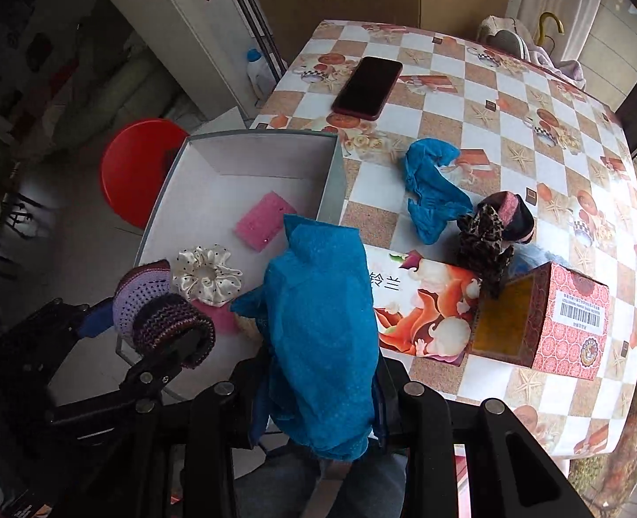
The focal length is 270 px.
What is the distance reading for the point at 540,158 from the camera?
0.30 meters

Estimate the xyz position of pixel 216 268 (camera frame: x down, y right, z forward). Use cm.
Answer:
(1.1, -12.4, 31.5)

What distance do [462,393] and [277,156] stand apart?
1.193 ft

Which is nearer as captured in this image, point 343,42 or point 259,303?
point 259,303

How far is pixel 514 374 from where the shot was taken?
0.812 feet

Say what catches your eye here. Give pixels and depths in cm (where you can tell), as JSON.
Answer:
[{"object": "phone", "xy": [367, 88], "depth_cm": 37.9}, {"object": "blue cloth", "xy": [323, 341], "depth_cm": 7.7}, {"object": "leopard-print scrunchie", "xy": [485, 240], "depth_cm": 23.5}, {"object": "tissue pack", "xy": [424, 315], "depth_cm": 23.0}, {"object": "red patterned carton", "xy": [560, 319]}]

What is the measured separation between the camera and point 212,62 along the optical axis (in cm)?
80.0

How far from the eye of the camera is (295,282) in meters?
0.09

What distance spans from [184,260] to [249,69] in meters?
1.14

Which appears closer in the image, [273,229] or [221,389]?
[221,389]

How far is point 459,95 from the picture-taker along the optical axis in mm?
357

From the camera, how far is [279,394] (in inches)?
3.48

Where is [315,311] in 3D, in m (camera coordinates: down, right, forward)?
(0.016, -0.001, 0.083)

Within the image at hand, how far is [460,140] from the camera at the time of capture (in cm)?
33.7

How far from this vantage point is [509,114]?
331 millimetres

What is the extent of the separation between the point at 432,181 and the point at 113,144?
0.78 meters

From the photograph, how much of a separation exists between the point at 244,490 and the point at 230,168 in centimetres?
47.8

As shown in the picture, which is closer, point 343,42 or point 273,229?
point 273,229
